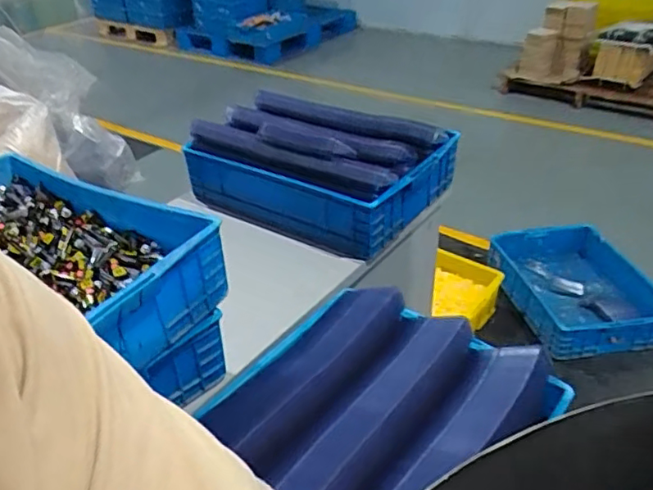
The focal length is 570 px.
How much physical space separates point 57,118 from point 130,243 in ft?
6.839

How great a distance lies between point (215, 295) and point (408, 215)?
1.818 feet

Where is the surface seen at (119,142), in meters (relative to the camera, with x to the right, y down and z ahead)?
(-0.986, -0.485, 2.673)

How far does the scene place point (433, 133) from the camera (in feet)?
4.225

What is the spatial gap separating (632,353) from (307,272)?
4.004 ft

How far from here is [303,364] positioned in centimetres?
80.7

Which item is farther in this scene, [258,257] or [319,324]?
[258,257]

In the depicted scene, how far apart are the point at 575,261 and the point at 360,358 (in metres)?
1.694

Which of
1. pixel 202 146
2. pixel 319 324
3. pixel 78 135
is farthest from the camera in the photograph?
pixel 78 135

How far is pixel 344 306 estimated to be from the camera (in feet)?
2.930

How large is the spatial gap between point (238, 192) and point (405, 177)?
1.165ft

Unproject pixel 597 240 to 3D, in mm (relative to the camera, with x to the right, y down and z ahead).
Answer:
(994, -17, 2176)

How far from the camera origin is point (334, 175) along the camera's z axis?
1.079 m

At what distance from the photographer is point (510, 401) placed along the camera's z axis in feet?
2.338

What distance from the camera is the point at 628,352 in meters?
1.856

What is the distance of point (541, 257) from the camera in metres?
2.282

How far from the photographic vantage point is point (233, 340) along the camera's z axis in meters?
1.297

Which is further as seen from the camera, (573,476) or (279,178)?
(279,178)

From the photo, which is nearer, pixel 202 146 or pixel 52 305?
pixel 52 305

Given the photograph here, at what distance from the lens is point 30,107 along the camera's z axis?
224.7 cm

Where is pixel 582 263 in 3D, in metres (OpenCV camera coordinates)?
(0.964, 0.070, 2.235)

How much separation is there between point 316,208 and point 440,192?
37.3 cm

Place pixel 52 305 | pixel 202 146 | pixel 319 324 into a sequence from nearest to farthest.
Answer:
pixel 52 305
pixel 319 324
pixel 202 146
